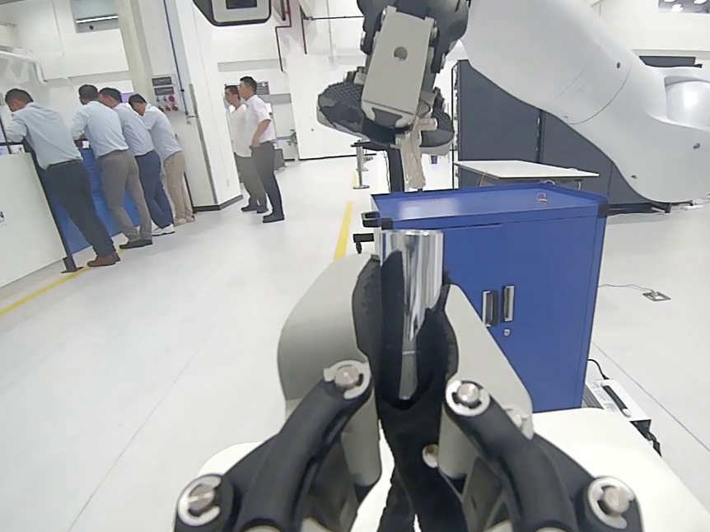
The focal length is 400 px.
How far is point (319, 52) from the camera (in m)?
6.049
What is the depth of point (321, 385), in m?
0.084
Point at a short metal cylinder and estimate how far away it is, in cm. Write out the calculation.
Location: (411, 252)
Edge pixels: (411, 230), (411, 397)
Span in the image = 397 - 230 = 167 px
Real span ≈ 4.7 cm
Distance from the camera = focal length × real span / span in the image = 400 × 4.7 / 167 = 11.3 cm
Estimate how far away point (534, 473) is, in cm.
7.0
